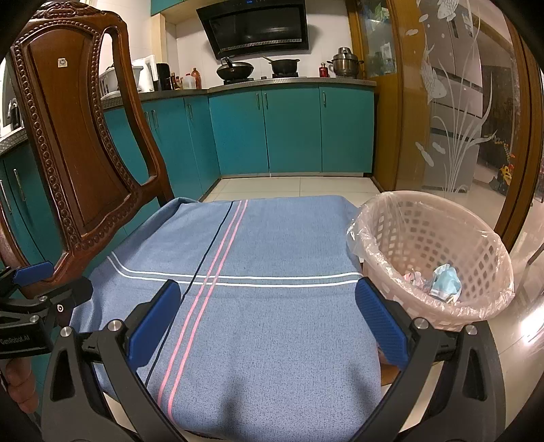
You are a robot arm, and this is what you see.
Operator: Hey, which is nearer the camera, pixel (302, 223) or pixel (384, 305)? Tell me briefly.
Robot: Pixel (384, 305) is the nearer one.
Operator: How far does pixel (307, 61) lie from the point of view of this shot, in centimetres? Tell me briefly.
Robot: Somewhere near 151.7 centimeters.
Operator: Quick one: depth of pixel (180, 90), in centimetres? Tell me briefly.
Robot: Around 99.9 centimeters.
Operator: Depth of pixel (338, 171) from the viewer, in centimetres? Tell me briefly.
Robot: Looks like 159.9 centimeters.
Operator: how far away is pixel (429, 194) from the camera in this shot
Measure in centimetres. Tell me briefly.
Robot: Depth: 31.9 centimeters.
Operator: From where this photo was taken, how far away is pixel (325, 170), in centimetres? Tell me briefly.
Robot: About 161.4 centimeters.
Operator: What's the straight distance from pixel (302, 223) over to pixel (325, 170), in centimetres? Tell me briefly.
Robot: Somewhere around 136.3 centimeters.
